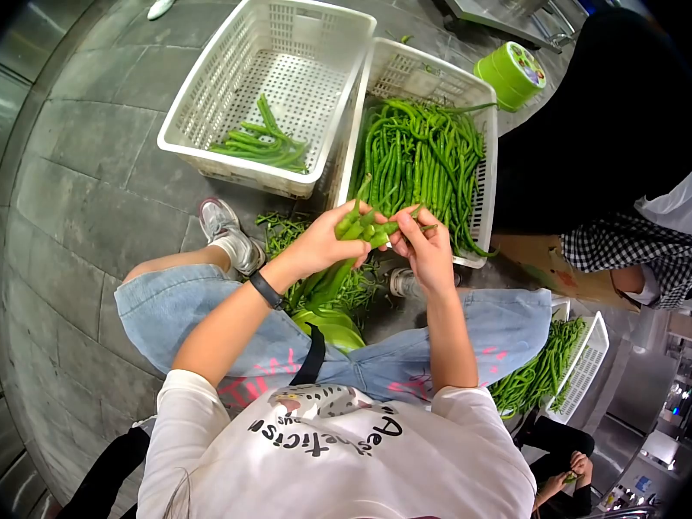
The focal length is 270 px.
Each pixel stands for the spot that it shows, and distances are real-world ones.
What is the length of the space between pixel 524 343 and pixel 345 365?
0.346m

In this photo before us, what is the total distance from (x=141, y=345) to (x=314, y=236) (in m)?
0.298

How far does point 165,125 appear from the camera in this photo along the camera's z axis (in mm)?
421

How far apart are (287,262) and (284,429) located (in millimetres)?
191

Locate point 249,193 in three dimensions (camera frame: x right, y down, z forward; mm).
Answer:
(-285, -199, 737)

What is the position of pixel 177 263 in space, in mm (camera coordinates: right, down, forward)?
(-268, 5, 362)

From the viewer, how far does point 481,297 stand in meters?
0.522

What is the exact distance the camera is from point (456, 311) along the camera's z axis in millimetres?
336

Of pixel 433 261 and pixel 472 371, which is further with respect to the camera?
pixel 472 371

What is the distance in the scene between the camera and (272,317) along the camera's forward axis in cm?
42.8

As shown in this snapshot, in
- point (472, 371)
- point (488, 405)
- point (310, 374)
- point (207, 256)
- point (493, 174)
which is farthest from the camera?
point (493, 174)

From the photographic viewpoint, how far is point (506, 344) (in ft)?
1.348

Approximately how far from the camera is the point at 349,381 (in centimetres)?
43.0

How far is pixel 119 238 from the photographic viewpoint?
662mm

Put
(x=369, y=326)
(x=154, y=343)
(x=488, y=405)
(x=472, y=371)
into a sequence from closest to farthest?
(x=154, y=343) → (x=488, y=405) → (x=472, y=371) → (x=369, y=326)

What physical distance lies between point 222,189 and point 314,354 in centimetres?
57.4

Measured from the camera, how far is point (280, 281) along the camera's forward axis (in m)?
0.309

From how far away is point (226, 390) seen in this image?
0.359 m

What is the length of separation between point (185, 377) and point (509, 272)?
109.8 cm

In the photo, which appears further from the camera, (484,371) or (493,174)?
(493,174)

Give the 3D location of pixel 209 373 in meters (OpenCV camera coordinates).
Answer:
(-0.176, 0.146, 0.286)

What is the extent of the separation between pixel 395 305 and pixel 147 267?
0.714 m
